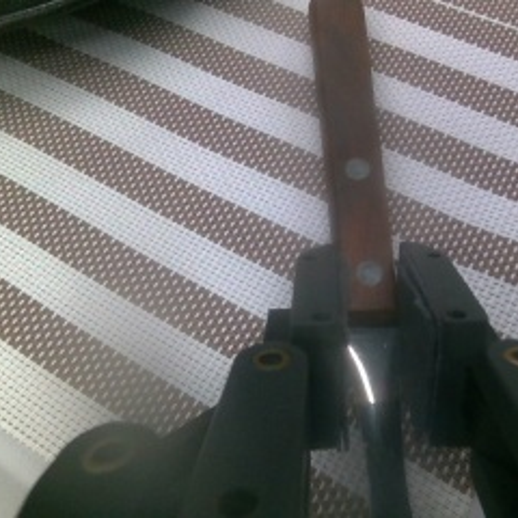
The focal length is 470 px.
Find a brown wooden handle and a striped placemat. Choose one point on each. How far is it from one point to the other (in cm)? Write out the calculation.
Brown wooden handle: at (348, 141), depth ≈ 10.2 cm
Striped placemat: at (85, 216), depth ≈ 12.1 cm
Gap in the image plane ≈ 6.9 cm
Depth gap = 12.1 − 10.2 = 1.9 cm
Total distance = √(gap in the image plane² + depth gap²) = √(6.9² + 1.9²) = 7.2 cm
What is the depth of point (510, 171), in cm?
12.2
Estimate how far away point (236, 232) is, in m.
0.118
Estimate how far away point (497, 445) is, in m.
0.065
